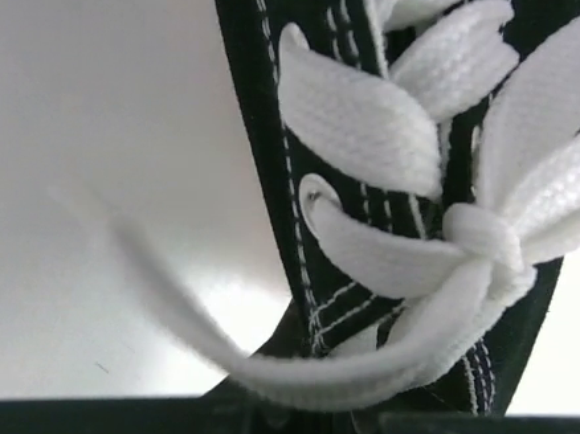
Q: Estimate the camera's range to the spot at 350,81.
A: 73 mm
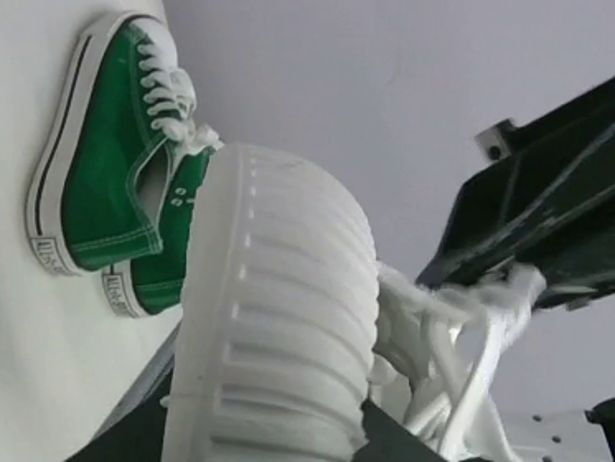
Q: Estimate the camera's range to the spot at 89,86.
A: 436 mm
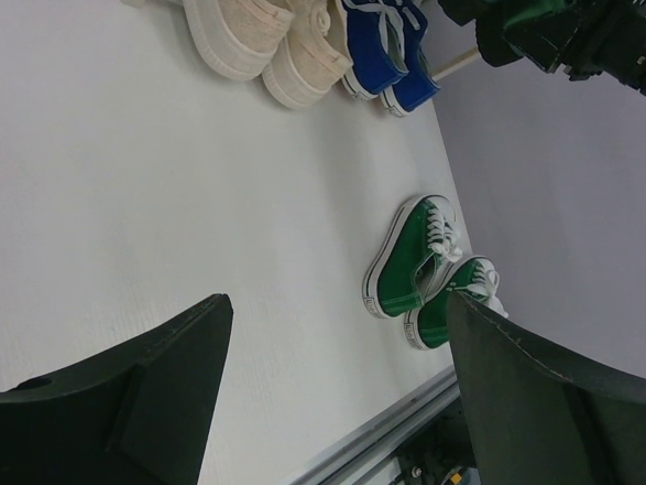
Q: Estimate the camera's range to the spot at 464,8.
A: 443 mm
